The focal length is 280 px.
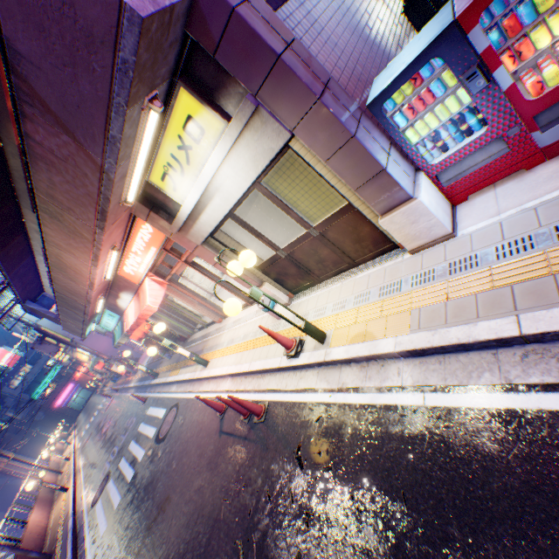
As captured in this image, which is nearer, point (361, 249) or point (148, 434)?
point (361, 249)

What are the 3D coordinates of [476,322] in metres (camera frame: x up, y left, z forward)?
(-0.47, -2.16, 3.06)

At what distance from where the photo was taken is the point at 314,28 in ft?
13.0

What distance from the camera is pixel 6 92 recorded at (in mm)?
5074

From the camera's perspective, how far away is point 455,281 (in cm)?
357

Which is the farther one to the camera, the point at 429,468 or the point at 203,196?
the point at 203,196

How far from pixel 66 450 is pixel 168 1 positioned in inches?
1859

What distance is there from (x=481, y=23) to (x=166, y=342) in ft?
31.4

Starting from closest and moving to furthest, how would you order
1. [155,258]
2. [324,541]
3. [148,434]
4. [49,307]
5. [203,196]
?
[324,541] → [203,196] → [155,258] → [148,434] → [49,307]

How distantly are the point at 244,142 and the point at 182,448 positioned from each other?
816cm

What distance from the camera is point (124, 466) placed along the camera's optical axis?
11484mm

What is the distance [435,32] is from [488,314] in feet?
10.1

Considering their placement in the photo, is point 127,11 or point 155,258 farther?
point 155,258

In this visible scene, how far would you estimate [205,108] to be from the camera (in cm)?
368

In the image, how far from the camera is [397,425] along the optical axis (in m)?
3.34

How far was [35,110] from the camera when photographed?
3404 millimetres

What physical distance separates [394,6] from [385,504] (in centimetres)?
1030

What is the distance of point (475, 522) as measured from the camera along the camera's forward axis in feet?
7.70

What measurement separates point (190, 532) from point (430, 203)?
723 cm

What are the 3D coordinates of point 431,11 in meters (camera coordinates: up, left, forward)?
(6.84, -3.89, 7.14)

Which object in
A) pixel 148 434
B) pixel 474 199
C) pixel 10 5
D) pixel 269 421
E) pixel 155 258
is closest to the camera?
pixel 10 5

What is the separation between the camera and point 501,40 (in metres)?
2.88

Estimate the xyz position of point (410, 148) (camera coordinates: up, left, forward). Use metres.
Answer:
(1.80, -1.80, 3.82)
